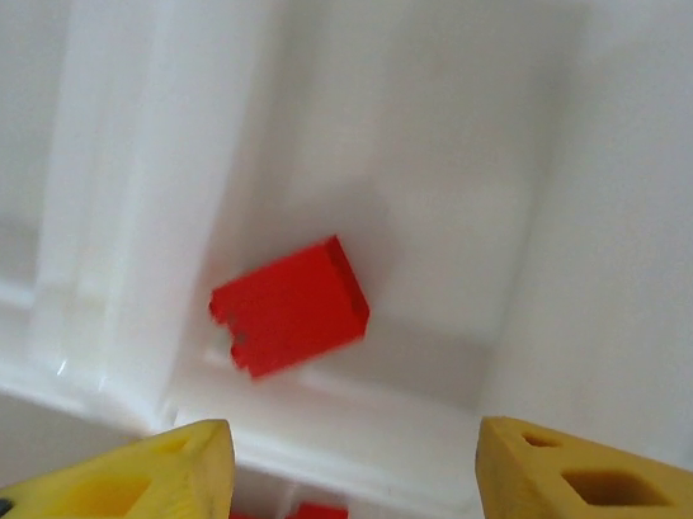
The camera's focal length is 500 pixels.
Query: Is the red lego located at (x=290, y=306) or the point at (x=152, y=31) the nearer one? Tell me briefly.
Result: The point at (x=152, y=31) is closer to the camera.
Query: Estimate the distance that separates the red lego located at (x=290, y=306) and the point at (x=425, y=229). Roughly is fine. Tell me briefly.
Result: My estimate is 6 cm.
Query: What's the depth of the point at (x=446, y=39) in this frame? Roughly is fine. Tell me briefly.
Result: Approximately 16 cm.
